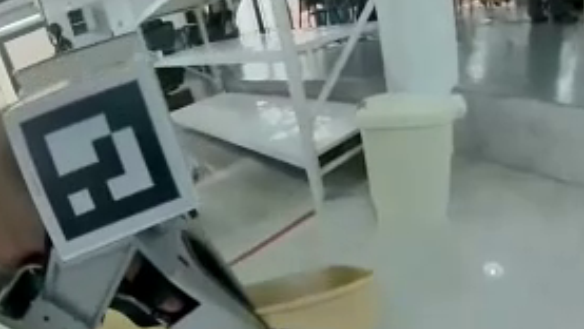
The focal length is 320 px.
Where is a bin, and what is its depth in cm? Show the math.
Location: (410, 159)
Opposite edges: (365, 159), (450, 159)
Span in the image = 450 - 365 = 85 px
Actual span ≈ 25.9 cm
Distance = focal length * actual span / span in the image = 320 * 25.9 / 85 = 97.5 cm
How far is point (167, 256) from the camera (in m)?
0.146
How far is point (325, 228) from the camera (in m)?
1.145
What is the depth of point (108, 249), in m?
0.126
